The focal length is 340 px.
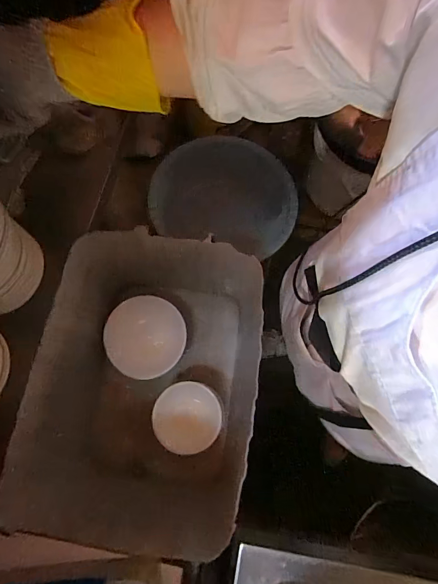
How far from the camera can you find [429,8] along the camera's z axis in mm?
165

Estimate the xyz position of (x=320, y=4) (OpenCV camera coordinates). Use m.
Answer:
(0.063, -0.179, 0.212)

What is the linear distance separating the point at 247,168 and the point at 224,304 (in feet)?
1.25

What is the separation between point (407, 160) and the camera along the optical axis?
0.714ft

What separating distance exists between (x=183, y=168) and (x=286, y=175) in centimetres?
28.7

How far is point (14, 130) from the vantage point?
0.39 m

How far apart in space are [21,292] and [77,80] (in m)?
0.39

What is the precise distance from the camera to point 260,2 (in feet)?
0.82

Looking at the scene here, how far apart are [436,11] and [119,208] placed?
762 mm

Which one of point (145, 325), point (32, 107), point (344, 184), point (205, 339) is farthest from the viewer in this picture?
point (205, 339)

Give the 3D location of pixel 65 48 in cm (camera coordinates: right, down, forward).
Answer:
(-14.0, -22.3, 31.2)

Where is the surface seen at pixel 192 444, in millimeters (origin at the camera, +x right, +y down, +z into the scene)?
(-59, 335, 750)

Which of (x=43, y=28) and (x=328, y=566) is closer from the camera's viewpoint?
(x=43, y=28)

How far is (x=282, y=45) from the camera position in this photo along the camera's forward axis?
24.2 cm

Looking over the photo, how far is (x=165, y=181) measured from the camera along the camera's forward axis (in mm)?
894

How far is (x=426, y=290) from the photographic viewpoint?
0.692 ft

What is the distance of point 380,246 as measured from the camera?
0.24 metres

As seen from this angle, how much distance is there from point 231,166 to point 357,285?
76.1cm

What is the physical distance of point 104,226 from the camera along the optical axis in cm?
83.7

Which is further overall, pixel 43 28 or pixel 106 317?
pixel 106 317

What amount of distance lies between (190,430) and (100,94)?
0.66 m

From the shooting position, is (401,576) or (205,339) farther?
(205,339)

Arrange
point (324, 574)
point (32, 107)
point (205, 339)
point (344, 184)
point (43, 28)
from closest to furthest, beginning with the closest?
point (43, 28), point (32, 107), point (324, 574), point (344, 184), point (205, 339)
